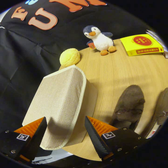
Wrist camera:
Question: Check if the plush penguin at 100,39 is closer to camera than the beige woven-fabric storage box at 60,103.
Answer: No

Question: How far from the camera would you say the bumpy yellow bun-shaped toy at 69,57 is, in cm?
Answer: 48.3 centimetres

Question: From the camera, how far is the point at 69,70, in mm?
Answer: 202 millimetres

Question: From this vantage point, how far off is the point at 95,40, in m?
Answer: 0.391 metres

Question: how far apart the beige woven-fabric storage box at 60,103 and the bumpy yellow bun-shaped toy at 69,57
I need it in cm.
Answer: 42.2 centimetres

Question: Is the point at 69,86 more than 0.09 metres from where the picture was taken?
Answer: Yes

